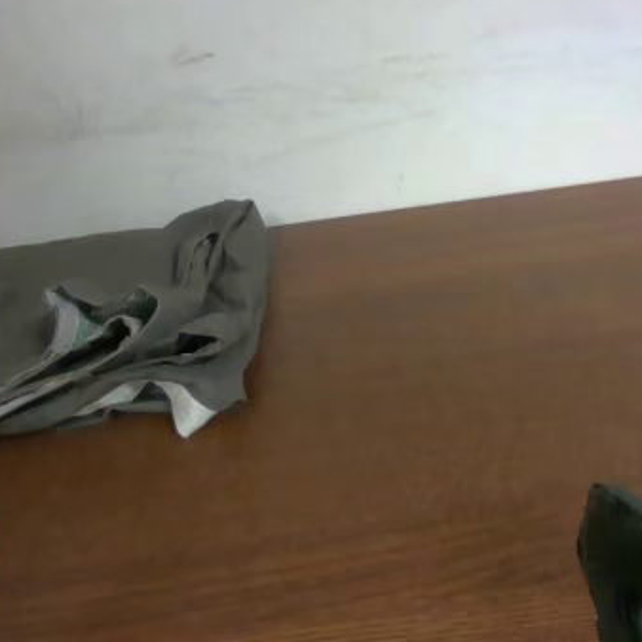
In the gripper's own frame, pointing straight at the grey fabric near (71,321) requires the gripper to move down.
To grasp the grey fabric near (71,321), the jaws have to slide left.
